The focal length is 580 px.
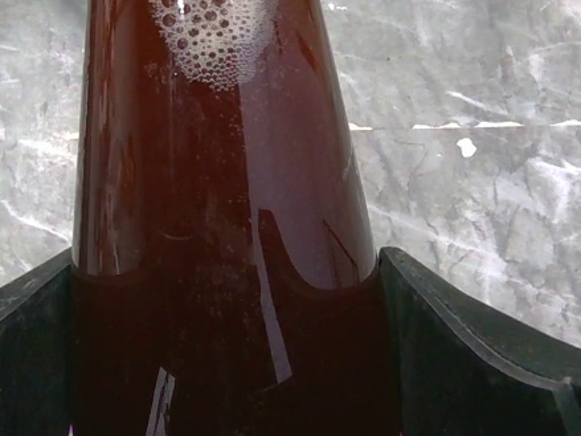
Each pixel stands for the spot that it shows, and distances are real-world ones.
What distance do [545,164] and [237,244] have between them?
0.163 meters

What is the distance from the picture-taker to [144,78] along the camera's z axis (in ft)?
0.329

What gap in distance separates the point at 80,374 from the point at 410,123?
6.13 inches

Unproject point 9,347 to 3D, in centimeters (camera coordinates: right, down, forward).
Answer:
(-4.7, 2.2, 9.5)

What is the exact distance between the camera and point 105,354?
10.7 cm

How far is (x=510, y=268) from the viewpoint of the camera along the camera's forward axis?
0.220 meters

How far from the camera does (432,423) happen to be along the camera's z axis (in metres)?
0.104

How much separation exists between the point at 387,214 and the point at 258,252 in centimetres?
12.4

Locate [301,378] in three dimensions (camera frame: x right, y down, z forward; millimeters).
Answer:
(2, 29, 107)

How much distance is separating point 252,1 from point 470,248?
0.483 feet

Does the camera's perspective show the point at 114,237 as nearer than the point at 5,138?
Yes

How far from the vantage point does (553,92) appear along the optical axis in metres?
0.226

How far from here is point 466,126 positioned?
0.224 meters

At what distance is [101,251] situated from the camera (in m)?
0.107

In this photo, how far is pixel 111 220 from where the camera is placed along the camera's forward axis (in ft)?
0.342

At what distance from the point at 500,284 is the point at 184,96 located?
0.160 m

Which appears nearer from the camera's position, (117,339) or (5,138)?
(117,339)

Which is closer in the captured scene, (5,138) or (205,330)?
(205,330)

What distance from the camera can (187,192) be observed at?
0.331 ft

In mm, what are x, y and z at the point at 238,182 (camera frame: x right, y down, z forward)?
(-9, -6, 102)

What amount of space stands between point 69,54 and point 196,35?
14.3 cm
